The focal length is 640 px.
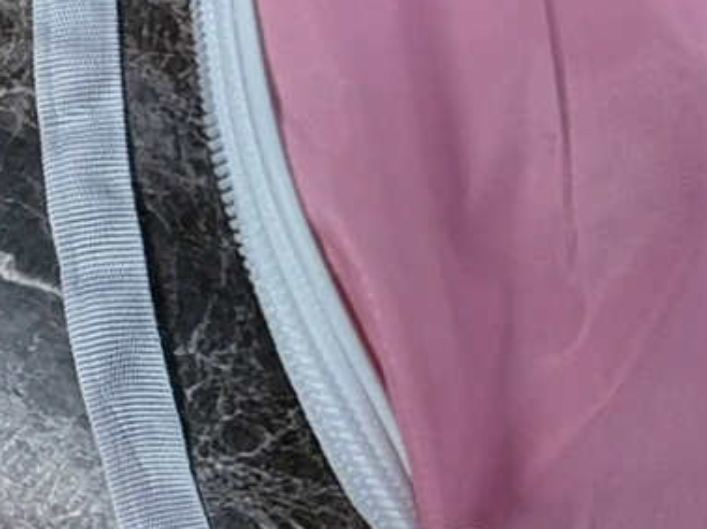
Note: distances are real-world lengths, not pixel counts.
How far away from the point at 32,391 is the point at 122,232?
39 millimetres

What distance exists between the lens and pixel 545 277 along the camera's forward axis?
11.8 cm

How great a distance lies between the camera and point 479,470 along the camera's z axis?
11.3cm

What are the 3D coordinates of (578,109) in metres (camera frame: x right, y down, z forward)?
(0.045, -0.031, 0.120)

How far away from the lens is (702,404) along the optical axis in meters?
0.126

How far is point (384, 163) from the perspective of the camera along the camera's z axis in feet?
0.353

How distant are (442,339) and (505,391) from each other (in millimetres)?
17

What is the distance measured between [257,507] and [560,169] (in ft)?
0.308

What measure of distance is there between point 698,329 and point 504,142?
0.199 feet

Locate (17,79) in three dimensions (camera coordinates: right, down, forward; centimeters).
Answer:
(-7.3, -3.8, 12.2)

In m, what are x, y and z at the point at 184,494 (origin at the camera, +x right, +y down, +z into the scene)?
(-0.037, 0.049, 0.128)

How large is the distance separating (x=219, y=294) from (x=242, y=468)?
3.7cm

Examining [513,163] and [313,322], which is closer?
[313,322]

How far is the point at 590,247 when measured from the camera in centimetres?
12.0

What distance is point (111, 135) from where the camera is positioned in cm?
12.5

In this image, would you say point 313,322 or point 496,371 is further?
point 496,371

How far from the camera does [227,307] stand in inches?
5.07

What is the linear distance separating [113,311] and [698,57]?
13.9 centimetres

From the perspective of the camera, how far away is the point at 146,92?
12.6 centimetres

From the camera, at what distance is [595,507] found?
121 millimetres

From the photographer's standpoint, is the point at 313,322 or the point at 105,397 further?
the point at 105,397
